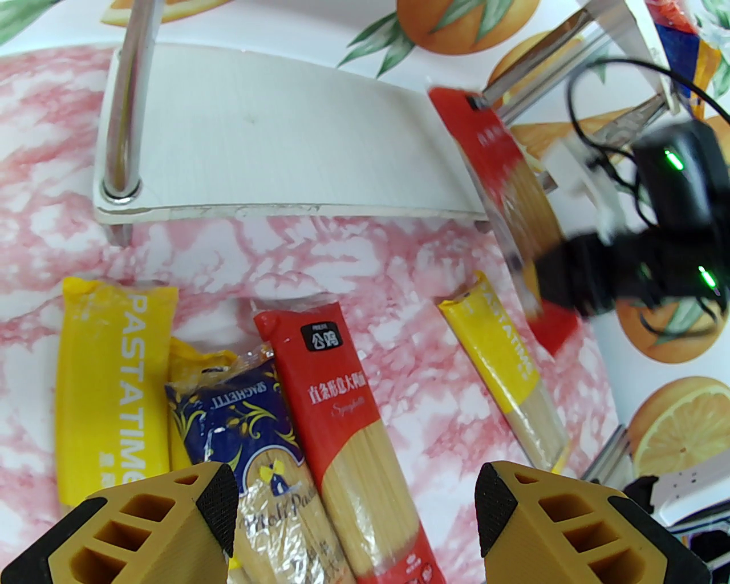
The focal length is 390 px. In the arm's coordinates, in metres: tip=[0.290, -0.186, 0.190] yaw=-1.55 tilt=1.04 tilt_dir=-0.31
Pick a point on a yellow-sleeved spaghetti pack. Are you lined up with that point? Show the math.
Yellow-sleeved spaghetti pack: pixel (482, 327)
Spot straight below the gripper: (205, 468)
Error right in the image: about 0.271 m
Error up in the image: about 0.150 m
Image right, in the arm's axes = (cos(yaw), sin(yaw)) = (cos(-1.55), sin(-1.55)) = (0.021, -1.000)
Image up, in the arm's axes = (-sin(yaw), cos(yaw)) = (1.000, 0.021)
Move = error right * image right + error up * image up = 0.271 * (0.021, -1.000) + 0.150 * (1.000, 0.021) = (0.156, -0.268) m
Goal = tip + move = (0.290, -0.186) + (0.156, -0.268) = (0.446, -0.454) m
Length of the move = sqrt(0.156^2 + (-0.268)^2) = 0.310 m
Lined up (within 0.02 m)? 0.310 >= 0.02, so no
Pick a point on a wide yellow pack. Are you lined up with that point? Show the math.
Wide yellow pack: pixel (115, 333)
Spot straight below the gripper: (205, 468)
Error right in the image: about -0.074 m
Error up in the image: about 0.075 m
Image right, in the arm's axes = (cos(yaw), sin(yaw)) = (cos(-1.55), sin(-1.55)) = (0.021, -1.000)
Image up, in the arm's axes = (-sin(yaw), cos(yaw)) = (1.000, 0.021)
Move = error right * image right + error up * image up = -0.074 * (0.021, -1.000) + 0.075 * (1.000, 0.021) = (0.073, 0.076) m
Goal = tip + move = (0.290, -0.186) + (0.073, 0.076) = (0.363, -0.110) m
Length of the move = sqrt(0.073^2 + 0.076^2) = 0.105 m
Lined up (within 0.02 m)? 0.105 >= 0.02, so no
